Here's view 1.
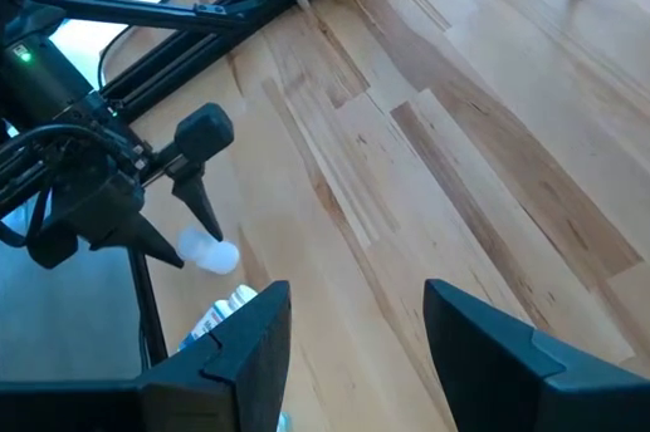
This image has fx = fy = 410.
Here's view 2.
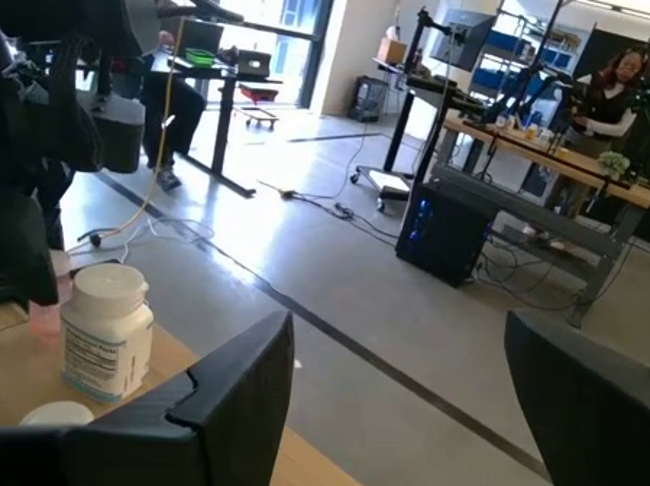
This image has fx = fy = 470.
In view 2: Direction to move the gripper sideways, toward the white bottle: left.
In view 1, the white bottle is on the left.
